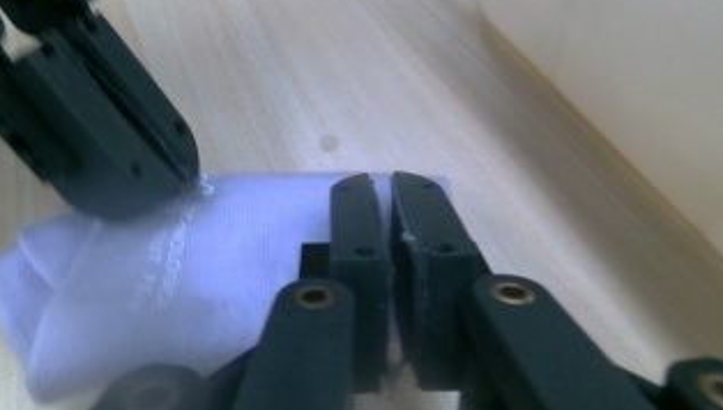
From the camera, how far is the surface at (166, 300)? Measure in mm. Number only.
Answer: 84
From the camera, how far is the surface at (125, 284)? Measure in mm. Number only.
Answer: 84
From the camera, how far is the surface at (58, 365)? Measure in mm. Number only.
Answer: 77
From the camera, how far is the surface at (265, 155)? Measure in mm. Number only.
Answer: 154
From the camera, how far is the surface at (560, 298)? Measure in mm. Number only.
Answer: 124
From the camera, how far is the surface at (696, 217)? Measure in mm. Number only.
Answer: 124
